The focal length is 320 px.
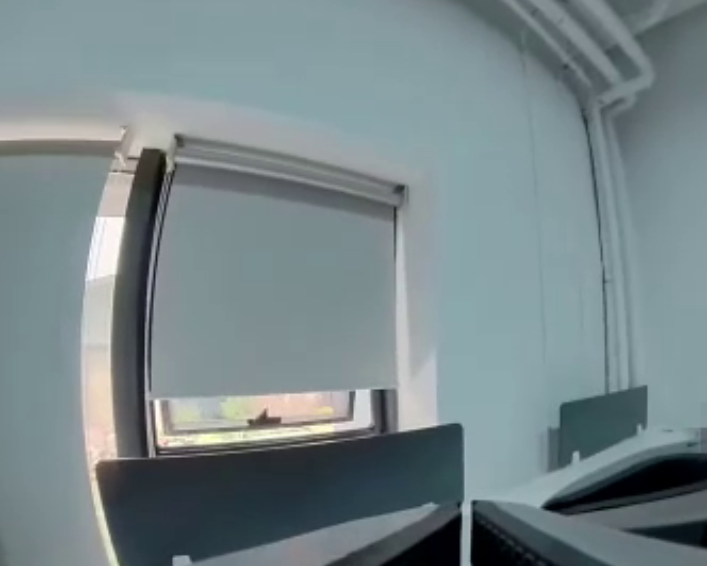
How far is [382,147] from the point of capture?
0.966 meters

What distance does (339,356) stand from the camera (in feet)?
3.175

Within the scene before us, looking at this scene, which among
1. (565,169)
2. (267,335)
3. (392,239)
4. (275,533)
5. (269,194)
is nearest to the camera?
(275,533)

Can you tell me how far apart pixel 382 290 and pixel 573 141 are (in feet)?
4.649

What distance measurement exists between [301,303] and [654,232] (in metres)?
1.844

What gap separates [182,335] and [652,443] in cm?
179.3

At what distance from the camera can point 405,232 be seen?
3.620ft

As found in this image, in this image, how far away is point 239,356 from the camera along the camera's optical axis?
0.878 metres

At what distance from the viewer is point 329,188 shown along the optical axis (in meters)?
1.069

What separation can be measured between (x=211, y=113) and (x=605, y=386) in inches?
72.93

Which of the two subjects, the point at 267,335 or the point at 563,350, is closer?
the point at 267,335

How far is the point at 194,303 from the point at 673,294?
6.783ft

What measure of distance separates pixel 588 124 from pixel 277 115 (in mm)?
1774

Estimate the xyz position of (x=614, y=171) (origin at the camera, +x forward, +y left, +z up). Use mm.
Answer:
(1472, -1447, 752)

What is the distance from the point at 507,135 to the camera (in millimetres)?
1220

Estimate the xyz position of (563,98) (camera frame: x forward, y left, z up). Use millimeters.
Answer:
(1510, -1087, 1133)

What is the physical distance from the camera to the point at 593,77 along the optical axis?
58.62 inches

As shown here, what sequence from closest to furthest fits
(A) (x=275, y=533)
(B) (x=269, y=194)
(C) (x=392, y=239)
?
1. (A) (x=275, y=533)
2. (B) (x=269, y=194)
3. (C) (x=392, y=239)

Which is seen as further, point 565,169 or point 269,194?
point 565,169

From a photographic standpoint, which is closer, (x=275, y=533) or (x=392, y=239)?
(x=275, y=533)

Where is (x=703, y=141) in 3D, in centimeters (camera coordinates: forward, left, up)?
(107.0, -180.1, 94.7)

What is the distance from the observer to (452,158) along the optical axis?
1.061 metres

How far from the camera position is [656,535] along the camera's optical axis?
0.051 metres
